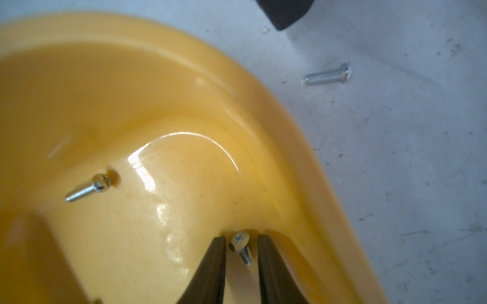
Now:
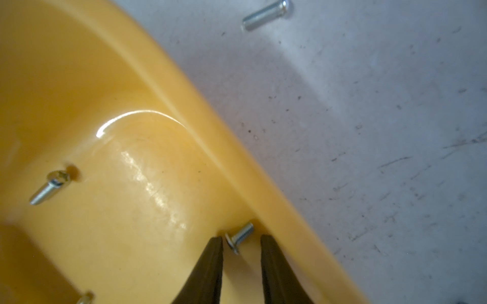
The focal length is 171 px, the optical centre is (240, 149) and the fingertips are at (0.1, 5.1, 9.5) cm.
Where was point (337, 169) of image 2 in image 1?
[362, 229]
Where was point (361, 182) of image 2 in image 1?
[382, 245]
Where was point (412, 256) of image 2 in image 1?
out of view
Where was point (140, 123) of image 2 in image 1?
[190, 146]
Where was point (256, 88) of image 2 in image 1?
[303, 138]
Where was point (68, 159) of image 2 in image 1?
[112, 164]
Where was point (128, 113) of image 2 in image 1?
[181, 132]
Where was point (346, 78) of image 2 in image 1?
[385, 147]
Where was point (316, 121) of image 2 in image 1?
[352, 180]
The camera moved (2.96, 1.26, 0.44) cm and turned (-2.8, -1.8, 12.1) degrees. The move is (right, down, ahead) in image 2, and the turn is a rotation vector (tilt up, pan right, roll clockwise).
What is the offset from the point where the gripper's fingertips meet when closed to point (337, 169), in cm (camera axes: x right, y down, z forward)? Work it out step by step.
Match in image 1: (362, 229)
Lens distortion: small
Without the rotation = (362, 229) rotated by (2.8, 1.8, -12.1) degrees = (381, 193)
Disparity in x = 381 − 337 = 44 px
Pixels from centre = 381 − 240 = 141 px
Depth = (focal length × move right − pixels from centre × move ahead) / disparity = (171 × 2.96 − 141 × 0.44) / 44 = (506.16 − 62.04) / 44 = 444.12 / 44 = 10.1 cm
Right of the camera = (x − centre x) × depth / focal length = (337 − 240) × 10.1 / 171 = 5.7 cm
Down from the camera = (y − centre y) × depth / focal length = (169 − 149) × 10.1 / 171 = 1.2 cm
From the fingertips = (right, down, depth) − fingertips = (5.7, 1.2, 10.1) − (0.1, 5.1, 9.5) = (5.6, -3.9, 0.6) cm
Between the fingers? no
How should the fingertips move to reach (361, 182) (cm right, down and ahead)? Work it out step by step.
Match in image 1: (382, 245)
Lens distortion: small
Without the rotation = (382, 245) rotated by (2.8, 1.8, -12.1) degrees = (404, 205)
Disparity in x = 404 − 361 = 43 px
Pixels from centre = 404 − 240 = 164 px
Depth = (focal length × move right − pixels from centre × move ahead) / disparity = (171 × 2.96 − 164 × 0.44) / 43 = (506.16 − 72.16) / 43 = 434 / 43 = 10.1 cm
Right of the camera ≈ 7.2 cm
Down from the camera ≈ 1.8 cm
From the fingertips = (right, down, depth) − fingertips = (7.2, 1.8, 10.1) − (0.1, 5.1, 9.5) = (7.1, -3.3, 0.6) cm
Between the fingers? no
